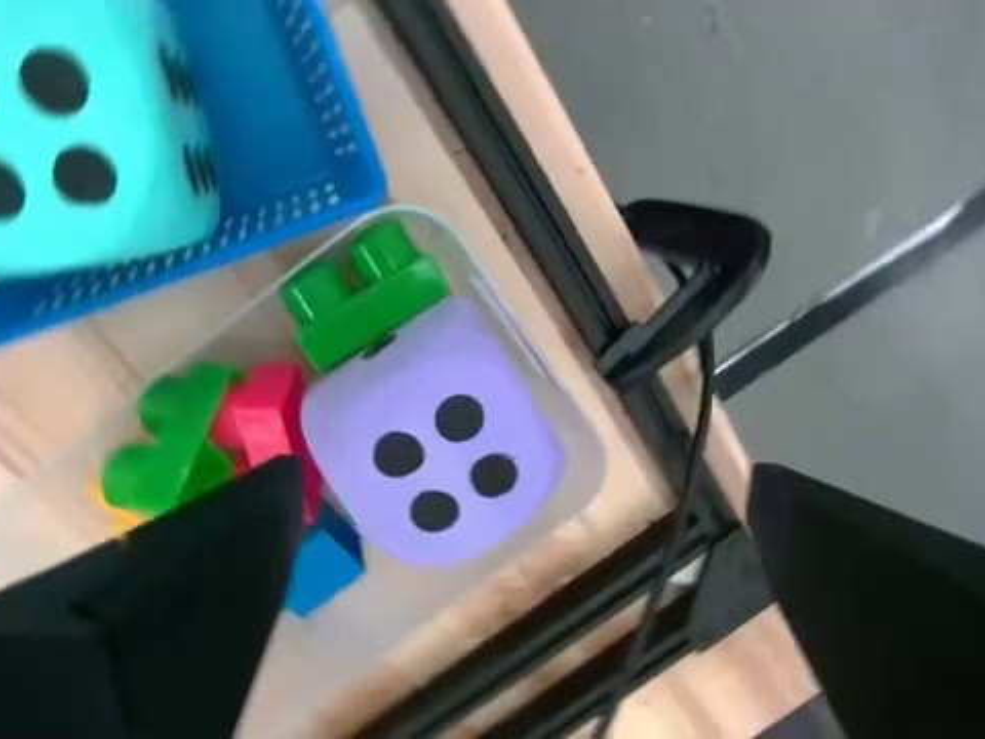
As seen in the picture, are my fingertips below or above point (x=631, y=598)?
In the picture, the fingertips are above point (x=631, y=598).
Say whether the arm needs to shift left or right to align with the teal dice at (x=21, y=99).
Left, I think.
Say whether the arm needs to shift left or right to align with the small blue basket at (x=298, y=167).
Left, I think.
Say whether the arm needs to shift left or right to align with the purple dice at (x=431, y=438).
Left, I think.
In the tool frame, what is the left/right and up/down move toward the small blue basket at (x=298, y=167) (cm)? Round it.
Move 8 centimetres to the left and 4 centimetres up.
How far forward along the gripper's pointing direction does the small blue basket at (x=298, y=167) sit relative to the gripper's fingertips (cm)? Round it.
19 centimetres more.
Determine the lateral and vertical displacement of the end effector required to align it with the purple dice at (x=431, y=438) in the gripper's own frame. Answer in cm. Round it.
The alignment correction needed for the purple dice at (x=431, y=438) in the gripper's frame is 2 centimetres to the left and 5 centimetres down.
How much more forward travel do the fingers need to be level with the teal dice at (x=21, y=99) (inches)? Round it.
About 4 inches.
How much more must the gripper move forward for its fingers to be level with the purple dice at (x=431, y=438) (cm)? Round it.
Still 11 centimetres.
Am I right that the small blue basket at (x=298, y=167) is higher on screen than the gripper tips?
Yes.
